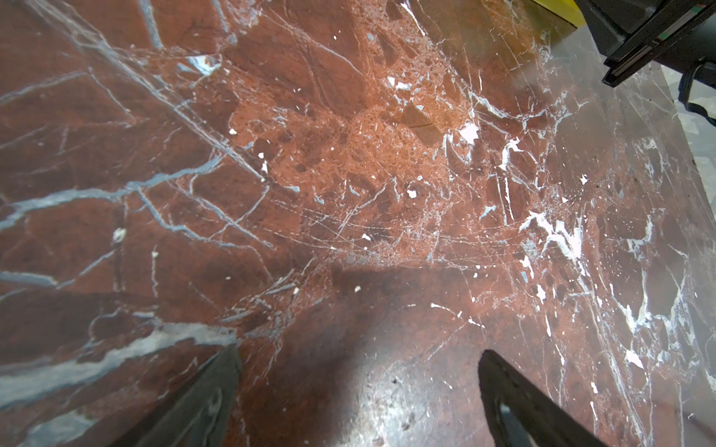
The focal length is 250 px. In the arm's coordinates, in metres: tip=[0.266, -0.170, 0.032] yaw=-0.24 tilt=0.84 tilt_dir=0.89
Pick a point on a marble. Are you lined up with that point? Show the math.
Marble: at (369, 190)
Spot straight below the gripper: (334, 352)
Error right in the image ≈ 0.019 m
Error up in the image ≈ 0.078 m
Image right, in the arm's axes = (cos(yaw), sin(yaw)) = (cos(-0.24), sin(-0.24)) = (0.971, -0.238)
Image up, in the arm's axes = (-sin(yaw), cos(yaw)) = (0.238, 0.971)
Move = error right × image right + error up × image up = 0.019 × (0.971, -0.238) + 0.078 × (0.238, 0.971) = (0.037, 0.071) m
Target = tip + move = (0.266, -0.170) + (0.037, 0.071) = (0.303, -0.099) m
Distance to move = √(0.037² + 0.071²) = 0.080 m
Lined up (within 0.02 m)? 0.080 ≥ 0.02, so no
